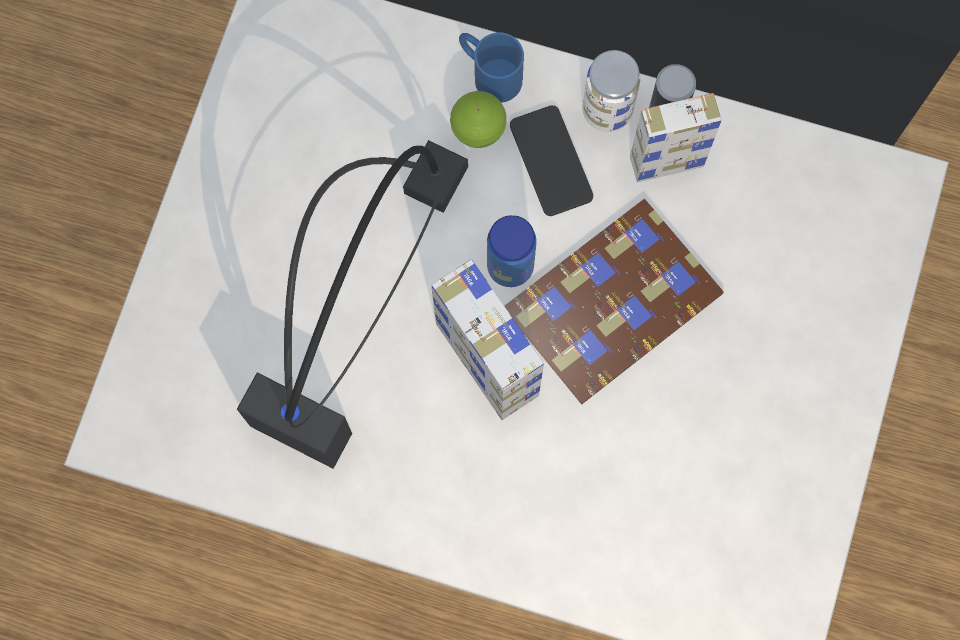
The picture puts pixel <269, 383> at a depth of 7 ft.
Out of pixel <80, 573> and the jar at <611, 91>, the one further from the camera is pixel <80, 573>.
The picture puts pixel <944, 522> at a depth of 9 ft.
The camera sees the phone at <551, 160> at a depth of 8 ft.
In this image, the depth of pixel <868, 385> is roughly 7 ft.
